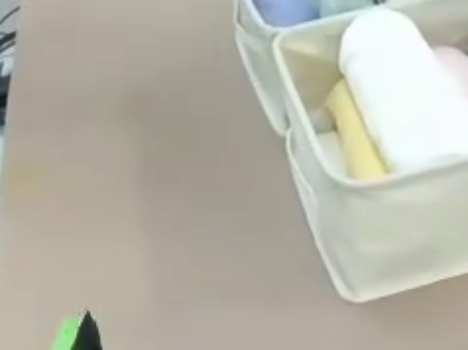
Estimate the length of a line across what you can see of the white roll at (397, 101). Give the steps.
Physical span ≈ 8.1 cm
Edge pixels: (367, 122), (443, 70)
Apparent span = √((443 − 367)² + (122 − 70)²) = 92 px
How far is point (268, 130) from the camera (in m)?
0.78
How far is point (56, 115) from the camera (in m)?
0.85
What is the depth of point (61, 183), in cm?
76.1
